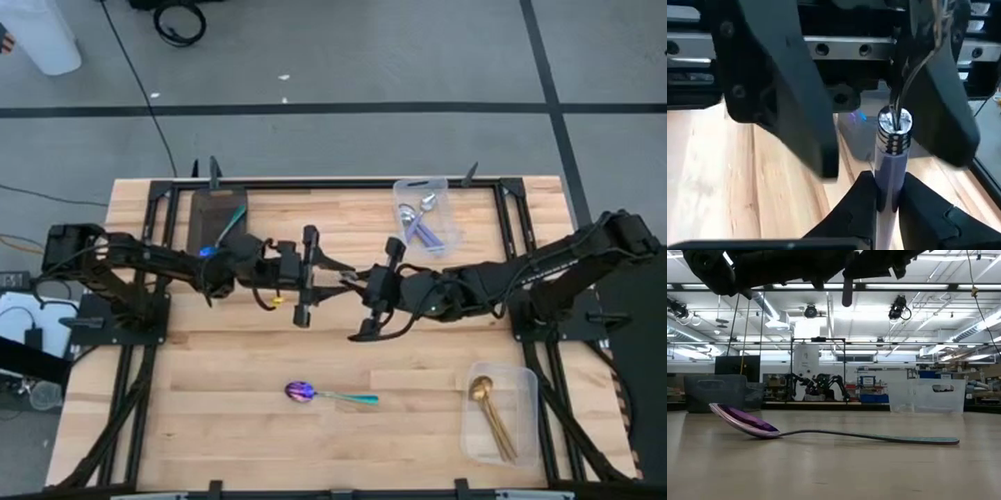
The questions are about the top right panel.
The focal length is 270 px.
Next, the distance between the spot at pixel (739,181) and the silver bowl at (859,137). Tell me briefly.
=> Around 0.197 meters.
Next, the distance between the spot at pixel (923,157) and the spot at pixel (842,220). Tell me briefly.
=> Around 0.477 meters.
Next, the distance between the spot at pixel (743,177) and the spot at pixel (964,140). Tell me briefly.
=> Around 0.374 meters.
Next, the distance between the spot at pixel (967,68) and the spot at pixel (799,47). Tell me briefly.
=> Around 0.114 meters.
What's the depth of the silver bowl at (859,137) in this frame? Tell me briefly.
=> It's about 0.462 meters away.
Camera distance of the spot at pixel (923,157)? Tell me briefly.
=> Somewhere near 0.509 meters.
